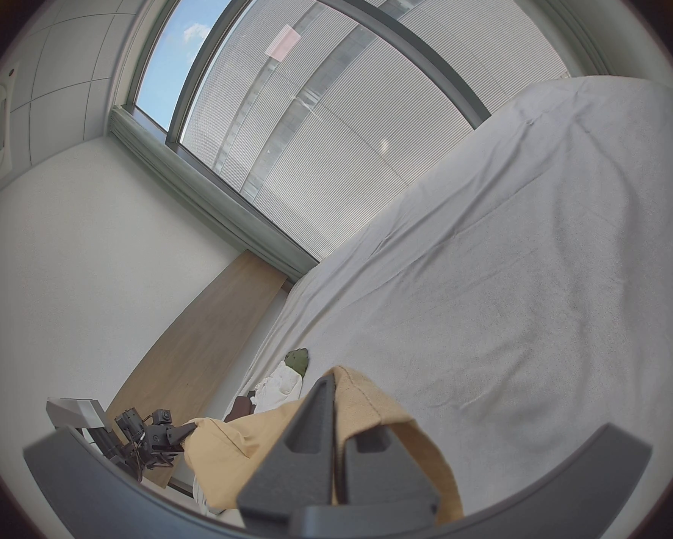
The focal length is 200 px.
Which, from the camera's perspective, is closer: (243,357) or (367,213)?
(243,357)

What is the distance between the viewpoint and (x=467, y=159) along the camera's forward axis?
21.43 inches

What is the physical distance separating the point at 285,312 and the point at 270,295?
26.2 cm

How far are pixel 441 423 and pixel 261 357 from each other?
914mm

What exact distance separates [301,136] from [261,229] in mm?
654

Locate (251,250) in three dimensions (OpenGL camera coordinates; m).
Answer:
(-0.637, 0.141, -1.408)

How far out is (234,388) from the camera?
0.861m

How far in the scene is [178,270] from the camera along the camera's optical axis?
1.046 metres

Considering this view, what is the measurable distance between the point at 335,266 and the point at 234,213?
2.701ft

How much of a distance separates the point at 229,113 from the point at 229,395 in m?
1.716

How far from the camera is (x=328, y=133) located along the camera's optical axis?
3.280ft

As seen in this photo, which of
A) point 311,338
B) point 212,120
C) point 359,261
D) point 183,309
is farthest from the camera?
point 212,120

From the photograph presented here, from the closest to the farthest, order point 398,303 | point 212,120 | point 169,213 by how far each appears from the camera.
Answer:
1. point 398,303
2. point 212,120
3. point 169,213

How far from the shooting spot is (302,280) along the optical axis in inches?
53.41

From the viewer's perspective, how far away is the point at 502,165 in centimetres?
35.5

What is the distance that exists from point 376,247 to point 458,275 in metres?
0.406

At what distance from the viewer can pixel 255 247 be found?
135.9 centimetres

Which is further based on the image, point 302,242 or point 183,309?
point 302,242

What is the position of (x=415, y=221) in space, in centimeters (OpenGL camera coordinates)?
(24.1, 14.7, -56.6)

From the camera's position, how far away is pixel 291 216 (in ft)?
4.509

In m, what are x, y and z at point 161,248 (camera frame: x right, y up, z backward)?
(-1.157, 0.146, -1.026)

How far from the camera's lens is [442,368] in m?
0.215
